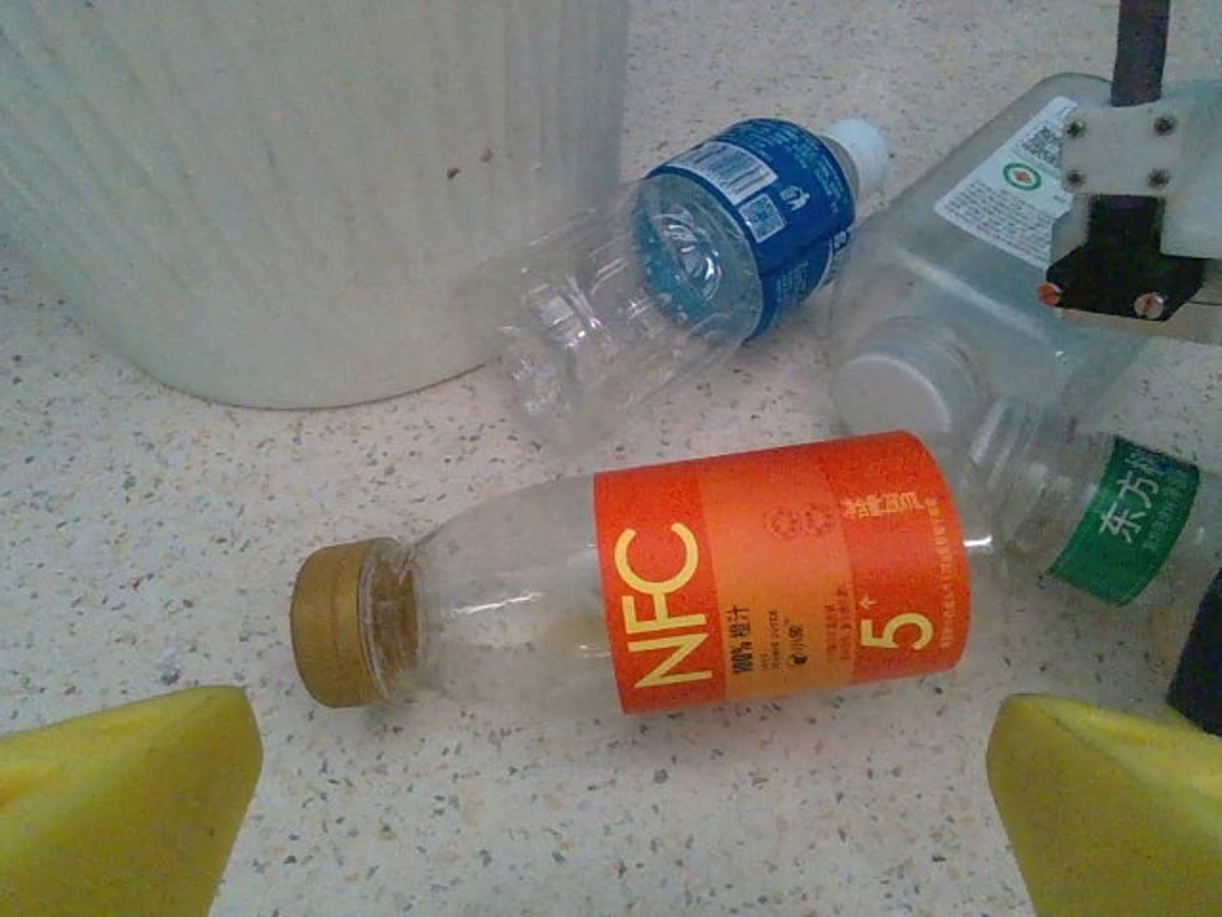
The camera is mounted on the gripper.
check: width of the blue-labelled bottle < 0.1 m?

Yep

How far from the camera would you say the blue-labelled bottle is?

Approximately 0.208 m

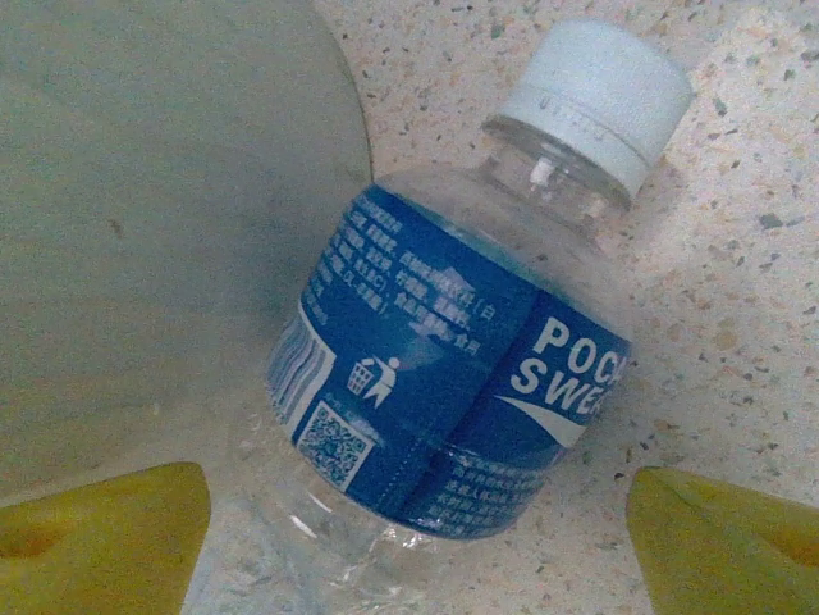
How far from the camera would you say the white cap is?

Approximately 0.079 m

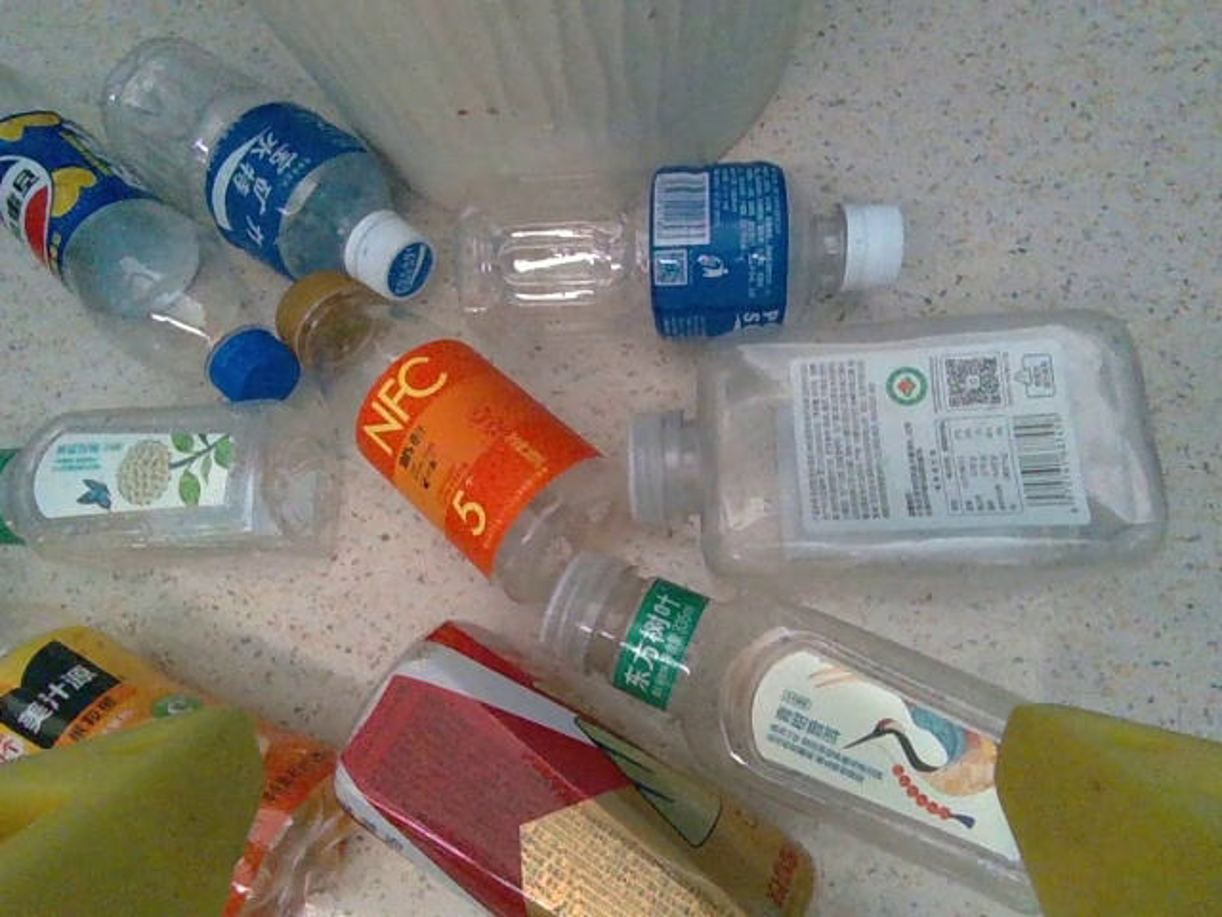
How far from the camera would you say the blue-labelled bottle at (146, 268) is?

Approximately 0.295 m

